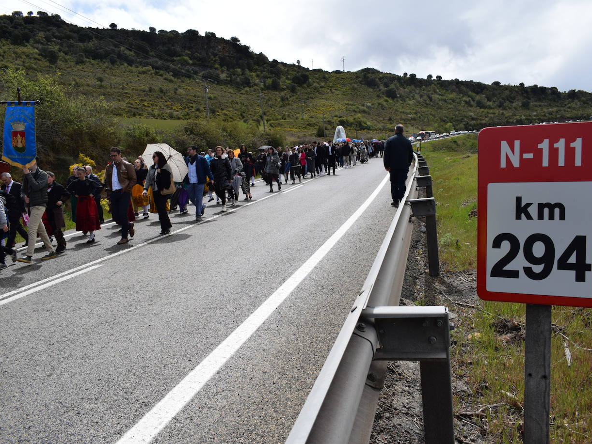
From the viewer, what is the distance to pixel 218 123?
37.2 m

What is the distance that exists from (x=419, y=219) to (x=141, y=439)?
790 cm

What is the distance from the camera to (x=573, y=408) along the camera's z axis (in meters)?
2.78

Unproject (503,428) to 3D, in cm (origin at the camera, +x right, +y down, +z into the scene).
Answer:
(119, 118, 266)

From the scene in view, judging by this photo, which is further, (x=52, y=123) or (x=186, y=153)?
(x=186, y=153)

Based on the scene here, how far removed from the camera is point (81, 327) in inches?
199

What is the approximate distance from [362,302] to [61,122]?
2464cm

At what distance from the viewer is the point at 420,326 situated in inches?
74.3

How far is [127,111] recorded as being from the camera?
4961 cm

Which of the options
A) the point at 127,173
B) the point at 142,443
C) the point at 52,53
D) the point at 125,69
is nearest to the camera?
the point at 142,443

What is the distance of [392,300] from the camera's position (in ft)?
9.72

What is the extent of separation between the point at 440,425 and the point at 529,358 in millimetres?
469

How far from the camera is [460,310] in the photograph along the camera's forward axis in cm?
464

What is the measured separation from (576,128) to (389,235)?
182cm

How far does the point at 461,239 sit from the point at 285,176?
17929mm

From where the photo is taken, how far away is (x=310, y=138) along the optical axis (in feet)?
216

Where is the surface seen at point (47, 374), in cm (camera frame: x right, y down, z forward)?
(-211, 129, 399)

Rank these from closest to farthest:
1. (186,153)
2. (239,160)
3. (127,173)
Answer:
1. (127,173)
2. (239,160)
3. (186,153)

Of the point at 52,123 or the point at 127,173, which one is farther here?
the point at 52,123

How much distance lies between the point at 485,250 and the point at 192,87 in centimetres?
8157

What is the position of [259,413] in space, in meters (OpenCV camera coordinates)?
(-0.24, 1.27, 3.10)

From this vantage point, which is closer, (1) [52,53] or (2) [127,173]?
(2) [127,173]

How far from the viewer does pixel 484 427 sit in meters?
2.71
